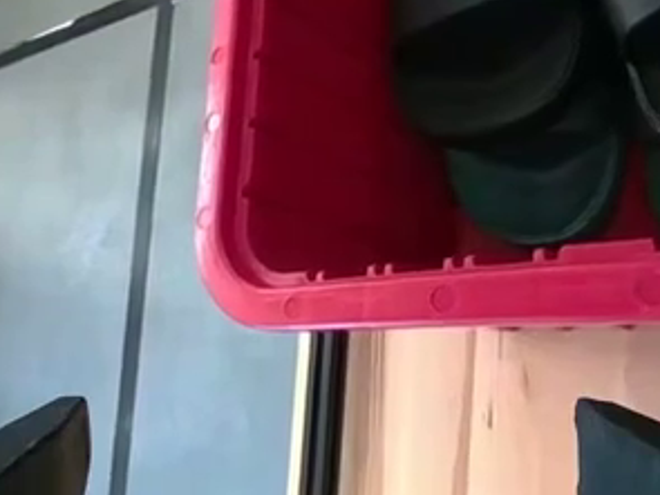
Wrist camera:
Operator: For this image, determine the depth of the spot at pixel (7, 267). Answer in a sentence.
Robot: Relative to the camera, the spot at pixel (7, 267) sits at a depth of 8.0 feet.
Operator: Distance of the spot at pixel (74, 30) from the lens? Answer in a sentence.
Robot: The camera is separated from the spot at pixel (74, 30) by 8.0 feet.
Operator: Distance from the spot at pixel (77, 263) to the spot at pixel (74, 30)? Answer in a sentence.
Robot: The 3D distance between the spot at pixel (74, 30) and the spot at pixel (77, 263) comes to 2.7 feet.
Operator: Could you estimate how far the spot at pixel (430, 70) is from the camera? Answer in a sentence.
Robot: The range from the camera to the spot at pixel (430, 70) is 1.3 feet.
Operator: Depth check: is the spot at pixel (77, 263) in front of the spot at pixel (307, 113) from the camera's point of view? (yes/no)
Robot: No
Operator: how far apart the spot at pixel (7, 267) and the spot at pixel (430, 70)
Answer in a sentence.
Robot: Measured in 3D, the distance from the spot at pixel (7, 267) to the spot at pixel (430, 70) is 7.8 feet.
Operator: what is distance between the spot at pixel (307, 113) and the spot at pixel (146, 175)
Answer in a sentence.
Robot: The straight-line distance between the spot at pixel (307, 113) and the spot at pixel (146, 175) is 5.8 feet.
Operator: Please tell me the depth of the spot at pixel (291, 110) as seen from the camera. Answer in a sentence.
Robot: In this image, the depth of the spot at pixel (291, 110) is roughly 1.2 feet.
